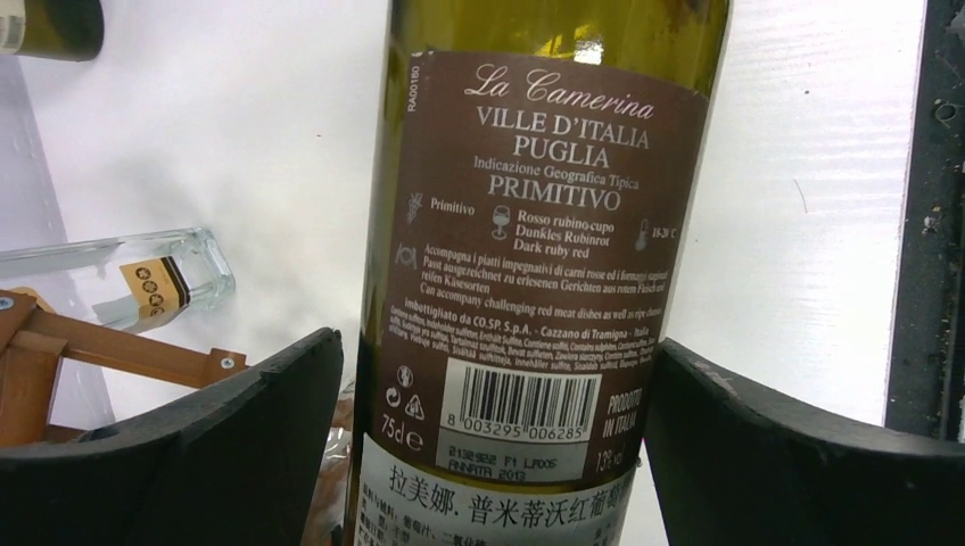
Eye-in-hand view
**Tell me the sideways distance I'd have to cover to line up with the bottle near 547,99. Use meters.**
0.01 m right

